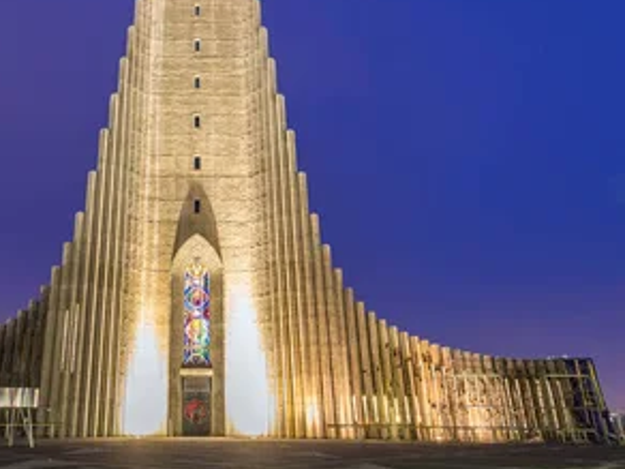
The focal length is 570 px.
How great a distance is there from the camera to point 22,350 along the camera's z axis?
98.5 ft

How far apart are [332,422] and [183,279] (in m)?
11.6

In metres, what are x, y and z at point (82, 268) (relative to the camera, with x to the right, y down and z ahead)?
(-12.71, 1.90, 29.89)

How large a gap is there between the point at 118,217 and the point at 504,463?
23.8 metres

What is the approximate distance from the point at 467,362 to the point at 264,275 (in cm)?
1345

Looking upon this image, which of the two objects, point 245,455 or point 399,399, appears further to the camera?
point 399,399

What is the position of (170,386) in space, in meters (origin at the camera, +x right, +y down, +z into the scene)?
(-8.41, 8.72, 32.87)

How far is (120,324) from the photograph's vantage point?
30986mm

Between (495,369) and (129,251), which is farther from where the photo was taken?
(495,369)

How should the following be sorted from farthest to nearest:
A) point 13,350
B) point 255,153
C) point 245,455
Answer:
point 255,153, point 13,350, point 245,455

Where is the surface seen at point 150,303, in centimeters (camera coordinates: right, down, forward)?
(-967, 402, 3300)

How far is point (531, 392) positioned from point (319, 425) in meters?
14.9

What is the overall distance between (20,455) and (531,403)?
32.2 meters

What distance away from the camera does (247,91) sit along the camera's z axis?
3703 centimetres

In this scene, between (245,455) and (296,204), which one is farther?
(296,204)

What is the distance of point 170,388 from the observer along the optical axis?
32.8 m

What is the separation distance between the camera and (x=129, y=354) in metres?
31.7

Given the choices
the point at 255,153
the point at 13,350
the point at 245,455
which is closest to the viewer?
the point at 245,455

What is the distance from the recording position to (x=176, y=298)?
1342 inches

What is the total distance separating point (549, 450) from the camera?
2359 centimetres

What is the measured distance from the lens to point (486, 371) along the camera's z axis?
38.4m

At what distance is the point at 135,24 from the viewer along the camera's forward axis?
35392 mm

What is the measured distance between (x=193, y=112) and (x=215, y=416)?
1864 cm
